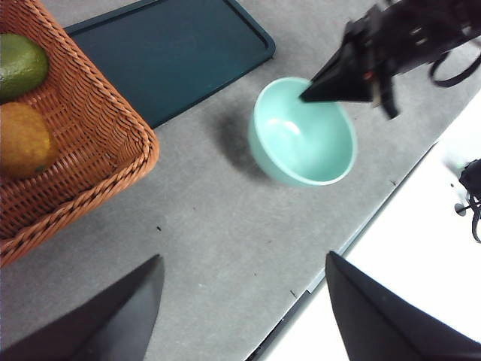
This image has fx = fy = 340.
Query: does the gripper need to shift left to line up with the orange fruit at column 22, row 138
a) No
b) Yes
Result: b
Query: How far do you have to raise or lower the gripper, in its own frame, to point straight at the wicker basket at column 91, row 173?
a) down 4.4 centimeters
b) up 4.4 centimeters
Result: a
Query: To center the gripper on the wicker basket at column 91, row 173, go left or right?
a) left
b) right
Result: a
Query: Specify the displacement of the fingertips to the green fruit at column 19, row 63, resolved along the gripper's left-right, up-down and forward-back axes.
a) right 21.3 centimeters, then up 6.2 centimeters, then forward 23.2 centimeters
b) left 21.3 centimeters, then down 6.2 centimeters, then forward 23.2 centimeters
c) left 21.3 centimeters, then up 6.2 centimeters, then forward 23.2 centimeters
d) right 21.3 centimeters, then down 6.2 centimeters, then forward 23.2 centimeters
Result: c
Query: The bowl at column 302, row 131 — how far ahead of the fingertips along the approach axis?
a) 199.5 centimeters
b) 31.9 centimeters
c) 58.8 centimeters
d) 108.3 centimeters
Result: b
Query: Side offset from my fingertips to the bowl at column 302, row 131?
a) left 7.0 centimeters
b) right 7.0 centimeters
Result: b
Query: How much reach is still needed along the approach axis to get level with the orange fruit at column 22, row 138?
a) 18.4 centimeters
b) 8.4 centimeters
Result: a
